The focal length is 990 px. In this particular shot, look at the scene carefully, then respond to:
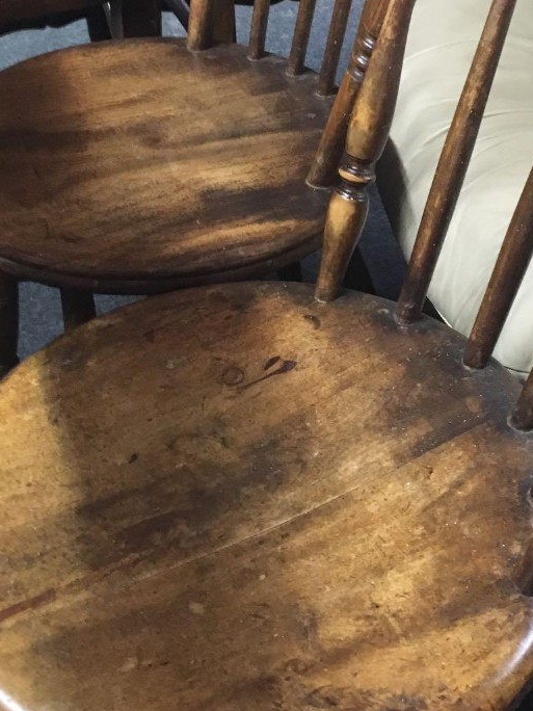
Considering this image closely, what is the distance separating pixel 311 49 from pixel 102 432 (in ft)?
4.26

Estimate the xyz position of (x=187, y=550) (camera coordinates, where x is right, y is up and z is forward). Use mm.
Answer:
(-48, -119, 633)

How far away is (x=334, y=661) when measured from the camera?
1.92 feet

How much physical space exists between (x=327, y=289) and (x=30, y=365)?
0.23 m

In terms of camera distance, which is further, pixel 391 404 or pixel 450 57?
pixel 450 57

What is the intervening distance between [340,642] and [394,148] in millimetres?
626

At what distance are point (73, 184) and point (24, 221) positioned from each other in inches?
2.4

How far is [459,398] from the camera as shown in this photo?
72 cm

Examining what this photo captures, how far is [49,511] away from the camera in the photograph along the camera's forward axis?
2.12ft

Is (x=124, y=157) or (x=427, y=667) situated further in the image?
(x=124, y=157)

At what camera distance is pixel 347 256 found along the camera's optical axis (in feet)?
2.47

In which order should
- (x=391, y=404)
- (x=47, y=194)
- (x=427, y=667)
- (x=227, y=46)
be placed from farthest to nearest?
1. (x=227, y=46)
2. (x=47, y=194)
3. (x=391, y=404)
4. (x=427, y=667)

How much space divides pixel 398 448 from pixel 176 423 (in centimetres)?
15

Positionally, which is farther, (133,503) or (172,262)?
(172,262)

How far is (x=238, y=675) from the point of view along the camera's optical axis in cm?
58

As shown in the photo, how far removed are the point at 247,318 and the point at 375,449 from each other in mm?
151

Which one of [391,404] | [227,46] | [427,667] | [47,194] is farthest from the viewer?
[227,46]

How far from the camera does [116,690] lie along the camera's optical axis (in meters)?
0.57

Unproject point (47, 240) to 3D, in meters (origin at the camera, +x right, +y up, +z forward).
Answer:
(-0.18, 0.09, 0.81)

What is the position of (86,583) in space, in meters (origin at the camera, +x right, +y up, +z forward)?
(-0.11, -0.13, 0.61)

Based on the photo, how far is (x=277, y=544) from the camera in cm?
64

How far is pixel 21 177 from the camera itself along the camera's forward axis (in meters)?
0.86

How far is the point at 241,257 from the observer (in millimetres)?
814
